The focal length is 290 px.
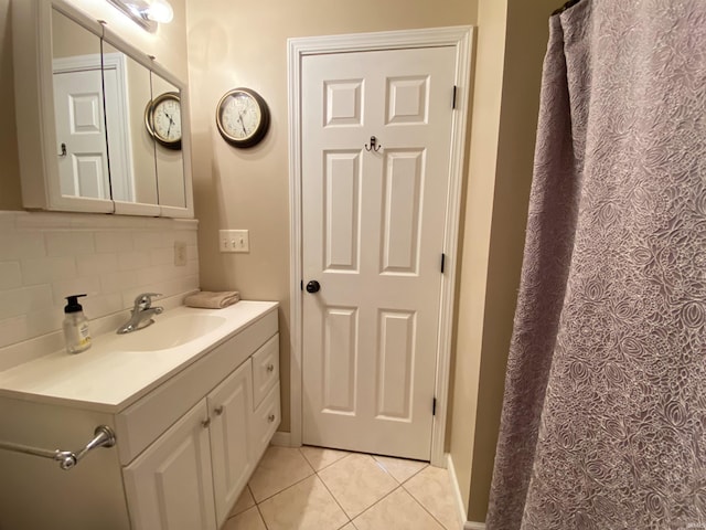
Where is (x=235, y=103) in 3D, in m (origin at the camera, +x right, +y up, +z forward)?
(-0.58, 0.80, 1.43)

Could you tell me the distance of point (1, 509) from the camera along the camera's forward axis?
79cm

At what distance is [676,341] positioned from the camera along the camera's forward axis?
19.0 inches

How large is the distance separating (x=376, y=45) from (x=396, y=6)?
0.19 m

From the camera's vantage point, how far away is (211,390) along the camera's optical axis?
38.5 inches

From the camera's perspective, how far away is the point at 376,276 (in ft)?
4.75

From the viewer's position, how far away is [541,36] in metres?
0.87

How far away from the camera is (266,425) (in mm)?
1404

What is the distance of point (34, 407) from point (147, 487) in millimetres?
329

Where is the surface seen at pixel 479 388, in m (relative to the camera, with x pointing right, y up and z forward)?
(0.47, -0.46, 1.07)

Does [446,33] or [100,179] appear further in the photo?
[446,33]

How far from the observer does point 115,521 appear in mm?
706

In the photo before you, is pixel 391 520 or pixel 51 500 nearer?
pixel 51 500

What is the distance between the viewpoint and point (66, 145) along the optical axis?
2.86 feet

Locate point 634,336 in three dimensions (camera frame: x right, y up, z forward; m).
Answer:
(0.54, -0.14, 0.55)

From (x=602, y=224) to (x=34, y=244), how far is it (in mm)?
1492

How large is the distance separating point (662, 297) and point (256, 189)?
1.51 metres

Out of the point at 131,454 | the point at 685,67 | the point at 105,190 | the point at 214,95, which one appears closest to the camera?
the point at 685,67

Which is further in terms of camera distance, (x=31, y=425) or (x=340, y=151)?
(x=340, y=151)

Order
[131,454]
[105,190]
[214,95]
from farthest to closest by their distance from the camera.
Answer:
[214,95], [105,190], [131,454]

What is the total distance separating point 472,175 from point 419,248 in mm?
399

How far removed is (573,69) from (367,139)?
2.66 feet

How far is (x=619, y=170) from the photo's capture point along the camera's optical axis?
1.95 ft
